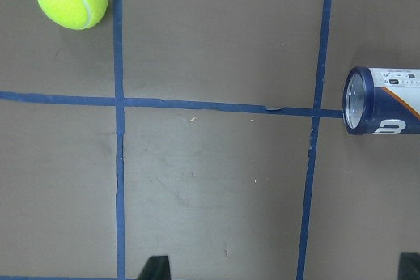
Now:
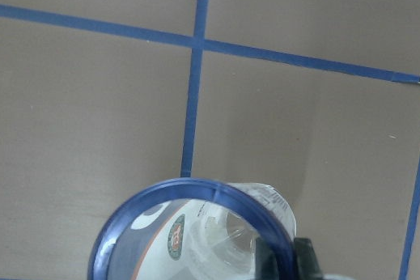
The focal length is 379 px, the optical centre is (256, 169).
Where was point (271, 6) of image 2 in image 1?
out of view
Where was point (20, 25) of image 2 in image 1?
out of view
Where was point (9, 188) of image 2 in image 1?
[196, 29]
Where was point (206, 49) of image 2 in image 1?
out of view
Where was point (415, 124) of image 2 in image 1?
out of view
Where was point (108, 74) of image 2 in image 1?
out of view
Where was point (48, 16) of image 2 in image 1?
out of view
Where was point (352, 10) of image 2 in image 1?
out of view
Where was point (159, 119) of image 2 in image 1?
out of view
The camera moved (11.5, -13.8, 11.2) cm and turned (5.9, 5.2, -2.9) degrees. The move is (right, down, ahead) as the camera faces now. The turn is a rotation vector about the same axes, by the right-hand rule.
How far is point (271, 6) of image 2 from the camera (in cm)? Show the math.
Match in image 1: out of view, so can't triangulate
Estimated depth: about 34.4 cm
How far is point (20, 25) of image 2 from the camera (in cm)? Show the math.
Match in image 1: out of view, so can't triangulate
Estimated depth: about 31.5 cm
